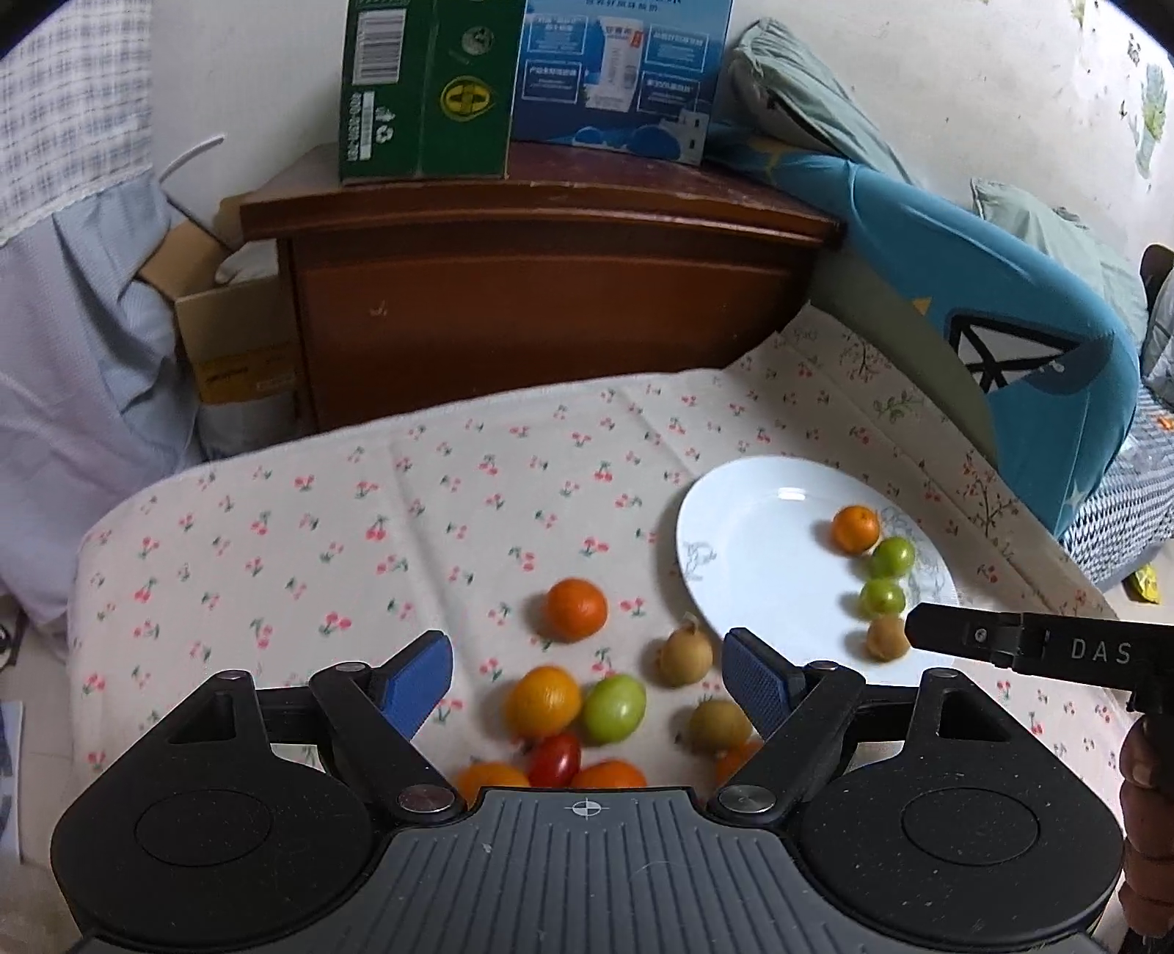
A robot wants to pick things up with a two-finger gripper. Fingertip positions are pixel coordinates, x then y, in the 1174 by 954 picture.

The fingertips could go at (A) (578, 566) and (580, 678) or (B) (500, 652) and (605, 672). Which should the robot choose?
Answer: A

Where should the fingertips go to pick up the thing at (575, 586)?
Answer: [[525, 605], [622, 630]]

